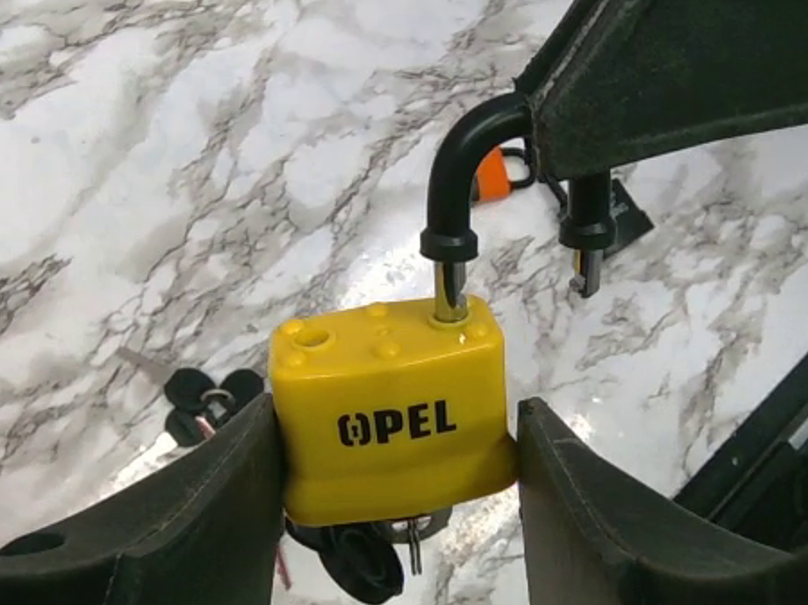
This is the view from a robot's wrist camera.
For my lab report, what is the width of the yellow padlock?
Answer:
43mm
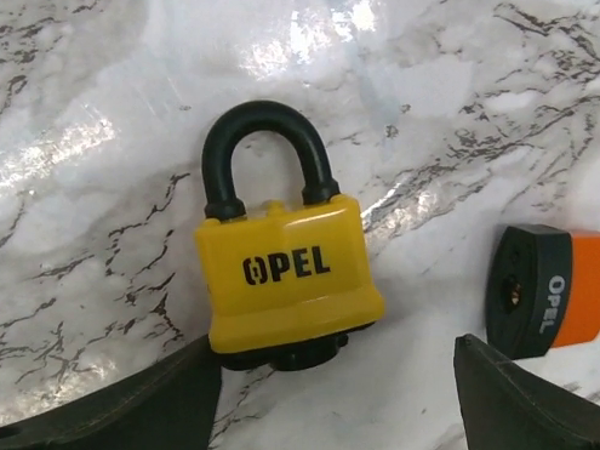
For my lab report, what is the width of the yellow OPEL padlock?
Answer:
42mm
